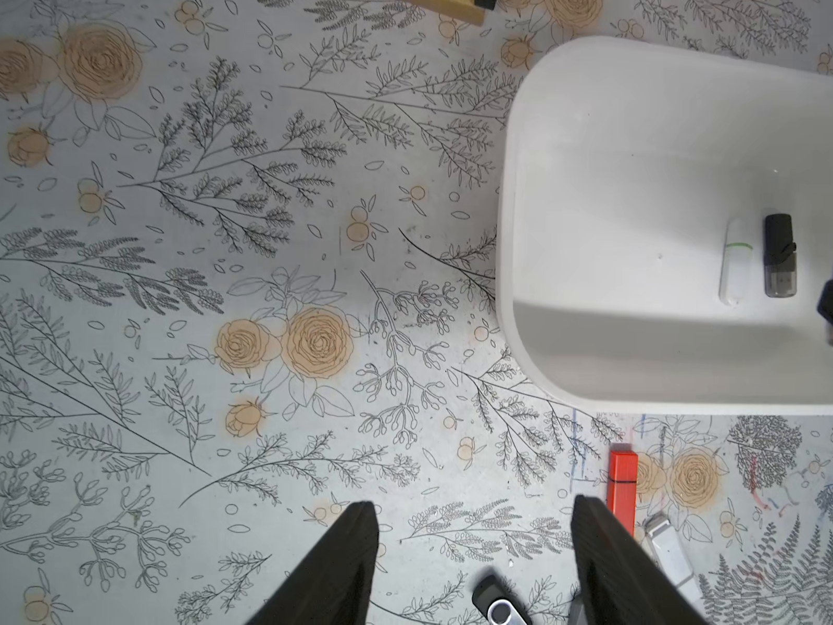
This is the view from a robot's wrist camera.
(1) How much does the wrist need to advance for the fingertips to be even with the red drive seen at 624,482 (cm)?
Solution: 9 cm from the fingertips.
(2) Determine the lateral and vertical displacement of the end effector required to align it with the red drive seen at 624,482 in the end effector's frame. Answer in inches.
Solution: The gripper should go 4 in right and 4 in down.
